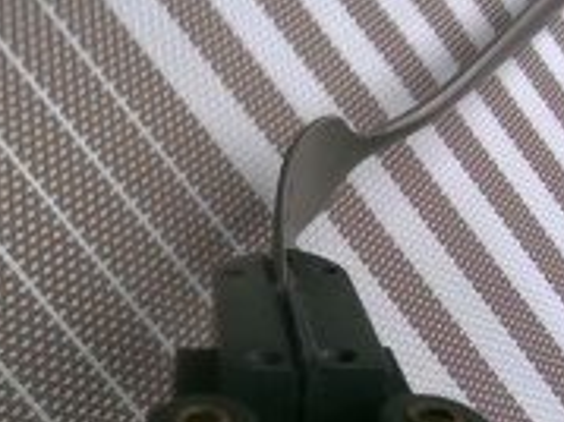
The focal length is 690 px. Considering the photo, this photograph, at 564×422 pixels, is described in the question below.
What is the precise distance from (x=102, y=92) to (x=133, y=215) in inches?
0.98

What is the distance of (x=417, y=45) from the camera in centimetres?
18.4

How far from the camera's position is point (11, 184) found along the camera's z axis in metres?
0.117

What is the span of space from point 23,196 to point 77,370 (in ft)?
0.104

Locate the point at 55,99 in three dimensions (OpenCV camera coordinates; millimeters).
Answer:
(-42, -21, 126)

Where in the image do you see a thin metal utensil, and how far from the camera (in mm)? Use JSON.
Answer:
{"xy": [439, 105], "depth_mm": 177}

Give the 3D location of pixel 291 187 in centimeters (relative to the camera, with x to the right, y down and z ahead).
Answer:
(0.1, -0.4, 11.9)

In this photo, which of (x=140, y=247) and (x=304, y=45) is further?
(x=304, y=45)

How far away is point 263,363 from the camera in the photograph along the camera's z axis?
0.080m

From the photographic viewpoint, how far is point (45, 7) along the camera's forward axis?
0.131 metres

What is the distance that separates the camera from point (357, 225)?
0.155m

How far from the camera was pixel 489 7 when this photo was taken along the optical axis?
20.6 cm

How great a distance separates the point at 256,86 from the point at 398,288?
55mm

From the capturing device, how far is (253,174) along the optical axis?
0.473ft

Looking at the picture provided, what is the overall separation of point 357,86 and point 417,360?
0.066 m

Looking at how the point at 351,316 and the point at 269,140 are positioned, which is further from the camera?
the point at 269,140

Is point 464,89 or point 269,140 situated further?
point 464,89

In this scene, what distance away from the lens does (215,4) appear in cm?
15.3
